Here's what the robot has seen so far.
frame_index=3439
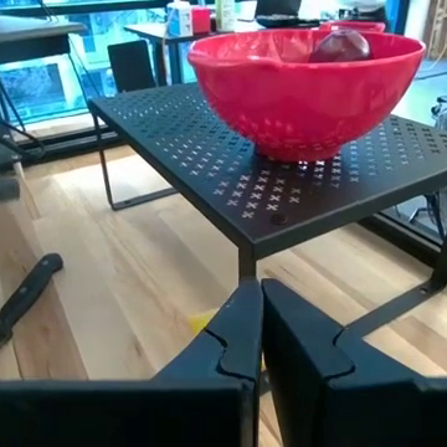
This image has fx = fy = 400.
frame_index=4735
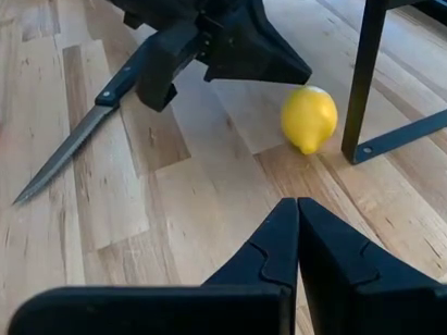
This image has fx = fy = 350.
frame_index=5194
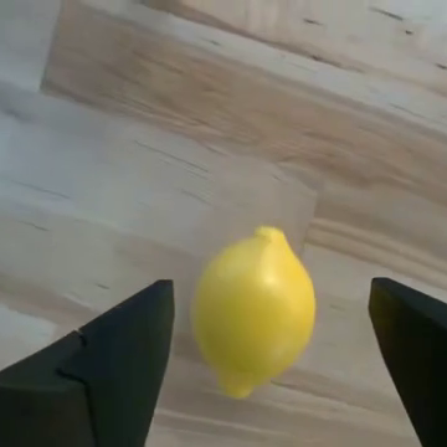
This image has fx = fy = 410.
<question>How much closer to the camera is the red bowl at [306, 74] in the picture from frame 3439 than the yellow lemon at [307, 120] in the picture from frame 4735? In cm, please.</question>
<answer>5.6 cm</answer>
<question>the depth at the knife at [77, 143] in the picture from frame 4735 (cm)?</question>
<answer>28.9 cm</answer>
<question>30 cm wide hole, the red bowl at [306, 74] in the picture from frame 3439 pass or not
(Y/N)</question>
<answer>Y</answer>
